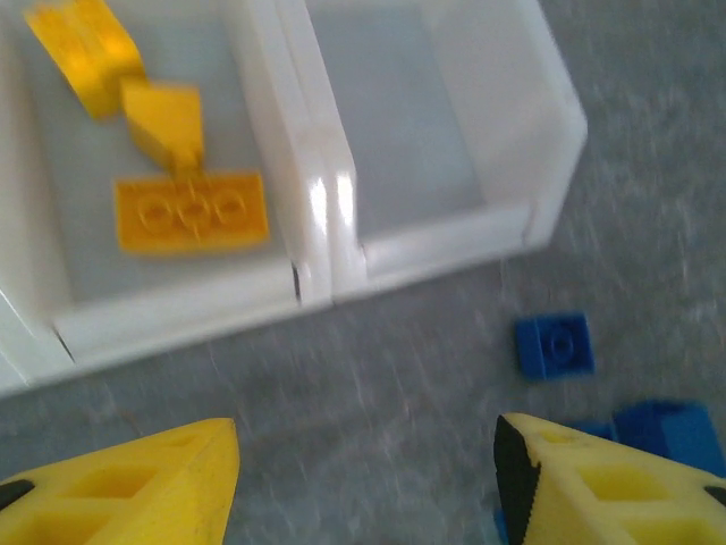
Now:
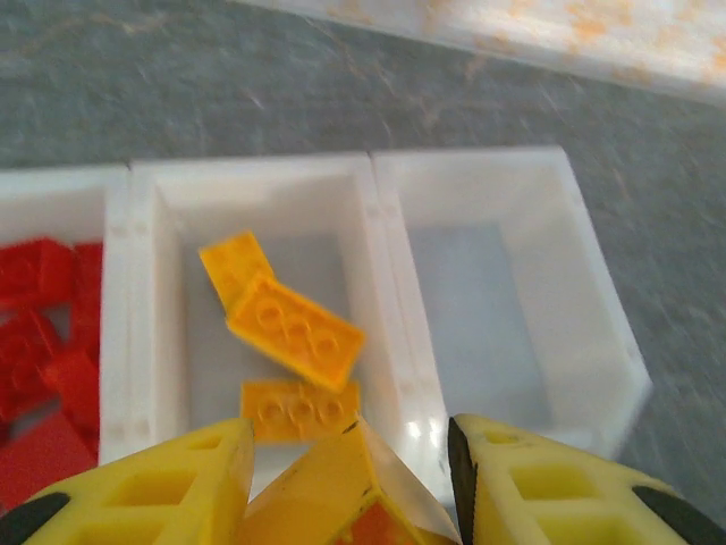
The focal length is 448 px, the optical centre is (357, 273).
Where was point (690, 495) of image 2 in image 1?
[625, 278]
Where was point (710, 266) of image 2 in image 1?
[650, 53]
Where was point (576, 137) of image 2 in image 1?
out of view
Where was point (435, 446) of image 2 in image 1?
[346, 217]
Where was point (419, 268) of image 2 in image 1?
[328, 60]
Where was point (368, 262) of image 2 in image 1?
[245, 1]
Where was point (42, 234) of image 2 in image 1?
out of view
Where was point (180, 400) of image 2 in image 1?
[34, 207]
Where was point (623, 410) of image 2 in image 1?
[560, 169]
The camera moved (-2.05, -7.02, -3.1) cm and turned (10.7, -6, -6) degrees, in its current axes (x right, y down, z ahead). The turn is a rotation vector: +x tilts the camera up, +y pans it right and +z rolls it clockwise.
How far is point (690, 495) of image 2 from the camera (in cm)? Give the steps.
In image 1: (625, 278)
Lens distortion: small
Corrected for the turn = (625, 278) rotated by (-10.7, 6, 6) degrees = (695, 400)
Shift in y = 400 - 495 = -95 px
Pixels from centre = 400 - 273 = 127 px
Depth = (focal length * move down - pixels from centre * move ahead) / shift = (448 * (-7.02) - 127 * (-3.1)) / (-95) = (-3144.96 - (-393.7)) / (-95) = -2751.26 / (-95) = 29.0 cm
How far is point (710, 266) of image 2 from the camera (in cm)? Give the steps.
In image 1: (650, 53)
Lens distortion: small
Corrected for the turn = (650, 53) rotated by (-10.7, 6, 6) degrees = (717, 170)
Shift in y = 170 - 266 = -96 px
Pixels from centre = 170 - 273 = -103 px
Depth = (focal length * move down - pixels from centre * move ahead) / shift = (448 * (-7.02) - (-103) * (-3.1)) / (-96) = (-3144.96 - 319.3) / (-96) = -3464.26 / (-96) = 36.1 cm
